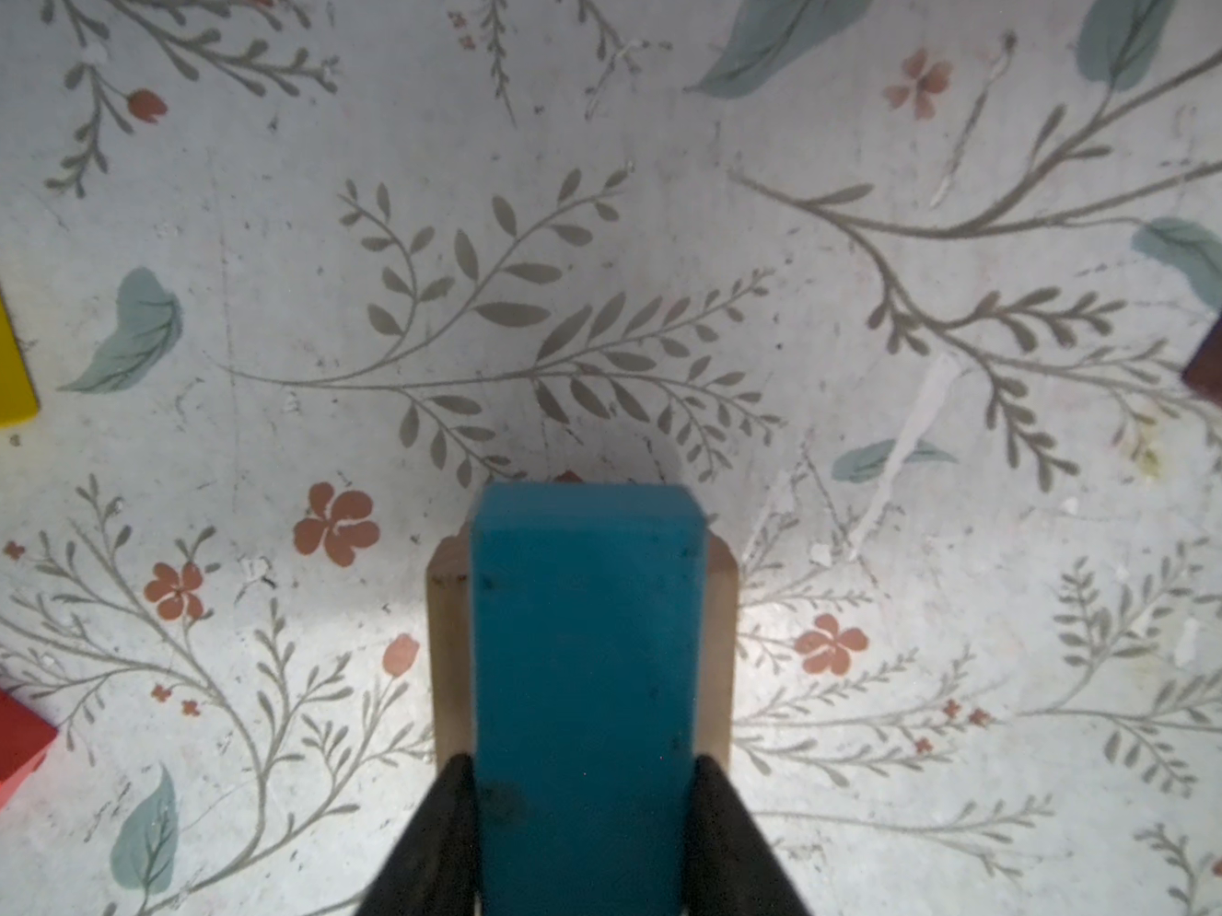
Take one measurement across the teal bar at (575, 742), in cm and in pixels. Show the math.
Real span ≈ 2.7 cm
Opposite edges: (476, 742), (692, 742)
Span in the image = 692 - 476 = 216 px
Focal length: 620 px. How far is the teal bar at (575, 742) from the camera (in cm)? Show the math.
Depth = focal length · real span / span in the image = 620 · 2.7 / 216 = 7.8 cm
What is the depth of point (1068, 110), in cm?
11.0
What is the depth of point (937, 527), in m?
0.126
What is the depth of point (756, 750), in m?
0.136
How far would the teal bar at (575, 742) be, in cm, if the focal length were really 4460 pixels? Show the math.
Depth = focal length · real span / span in the image = 4460 · 2.7 / 216 = 55.8 cm
